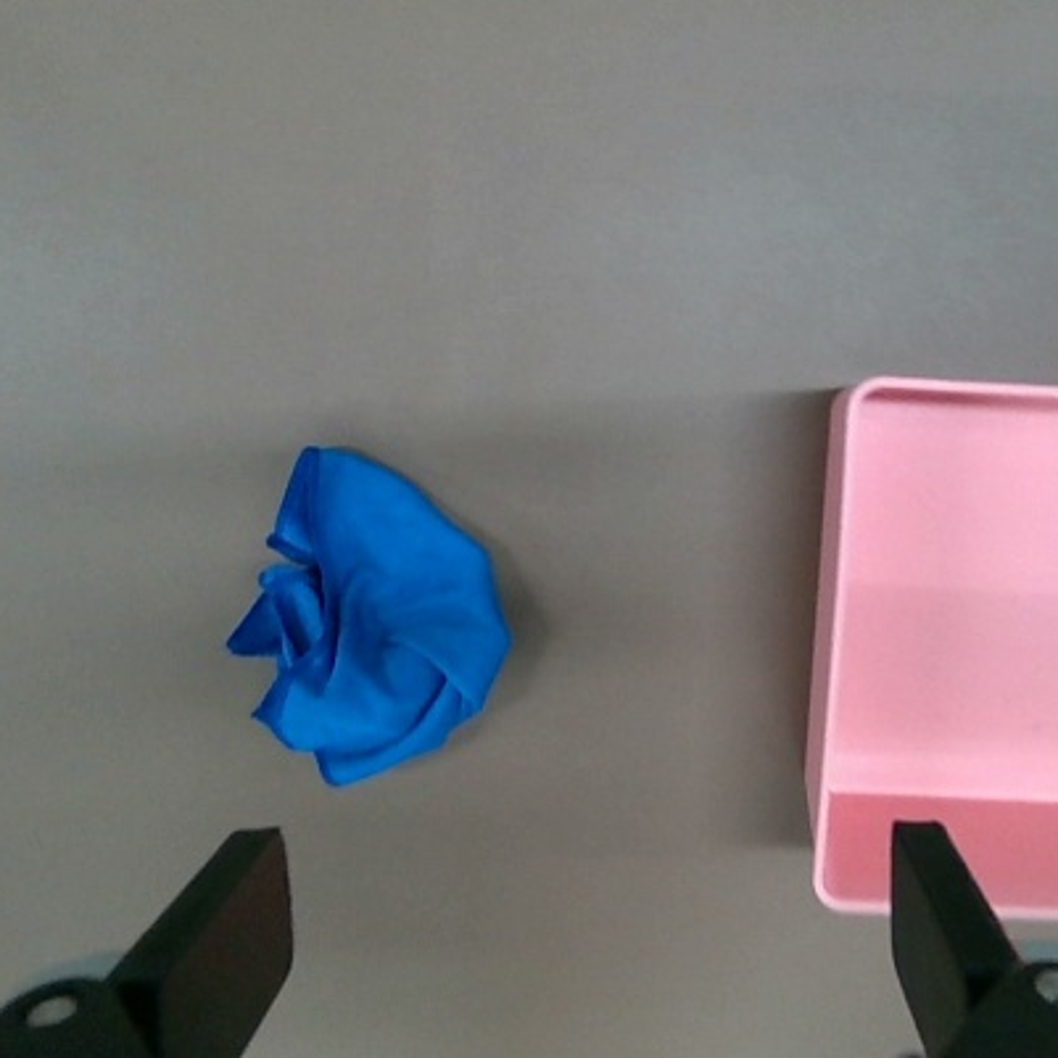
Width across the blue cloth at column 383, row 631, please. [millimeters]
129 millimeters.
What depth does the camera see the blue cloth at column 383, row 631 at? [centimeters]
52.6 centimeters.
